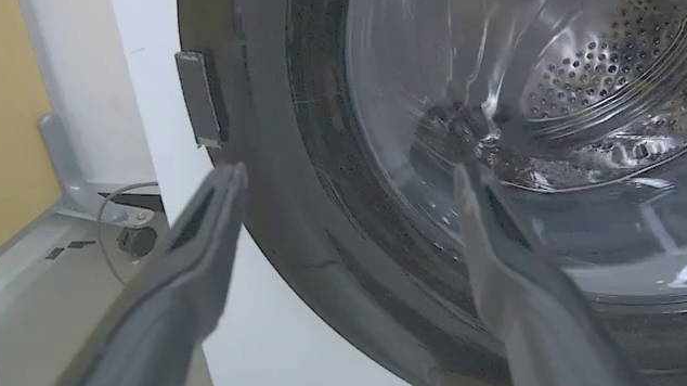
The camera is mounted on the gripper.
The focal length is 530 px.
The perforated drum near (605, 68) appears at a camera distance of 339 mm.
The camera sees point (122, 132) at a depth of 1029 mm.
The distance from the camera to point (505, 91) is 358 mm.
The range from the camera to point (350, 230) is 364 mm.
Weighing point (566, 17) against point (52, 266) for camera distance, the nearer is point (566, 17).
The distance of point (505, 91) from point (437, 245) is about 118 mm.
